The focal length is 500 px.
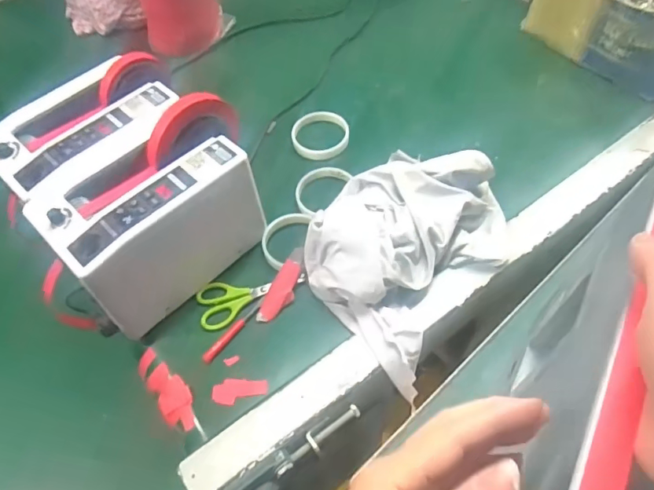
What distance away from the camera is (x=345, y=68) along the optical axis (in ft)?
2.781

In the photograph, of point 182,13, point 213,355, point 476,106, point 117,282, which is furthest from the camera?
point 182,13

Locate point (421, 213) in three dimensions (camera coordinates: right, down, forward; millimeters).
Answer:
(110, -37, 579)

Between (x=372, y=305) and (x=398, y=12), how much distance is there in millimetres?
605

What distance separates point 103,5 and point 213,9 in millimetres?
207

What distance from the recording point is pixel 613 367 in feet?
0.733

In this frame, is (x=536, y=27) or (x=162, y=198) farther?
(x=536, y=27)

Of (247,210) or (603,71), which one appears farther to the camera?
(603,71)

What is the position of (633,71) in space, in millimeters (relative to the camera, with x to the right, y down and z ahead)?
(451, -255, 733)

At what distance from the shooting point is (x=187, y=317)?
0.584 meters

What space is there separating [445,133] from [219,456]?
1.731ft

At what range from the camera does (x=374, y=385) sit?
1.756 feet

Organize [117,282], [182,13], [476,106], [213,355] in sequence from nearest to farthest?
[117,282], [213,355], [476,106], [182,13]

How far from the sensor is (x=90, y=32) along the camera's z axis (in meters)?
0.925

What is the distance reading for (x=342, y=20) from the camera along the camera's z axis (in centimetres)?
90.7

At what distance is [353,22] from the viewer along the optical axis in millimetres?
908

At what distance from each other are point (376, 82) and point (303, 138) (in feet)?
0.591

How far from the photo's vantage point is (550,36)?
80.3 cm

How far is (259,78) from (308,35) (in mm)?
119

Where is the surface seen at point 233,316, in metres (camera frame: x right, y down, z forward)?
(-0.109, 0.084, 0.585)

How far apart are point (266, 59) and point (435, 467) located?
0.842 meters

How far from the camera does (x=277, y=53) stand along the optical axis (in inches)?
35.81

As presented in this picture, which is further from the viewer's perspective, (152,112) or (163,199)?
(152,112)
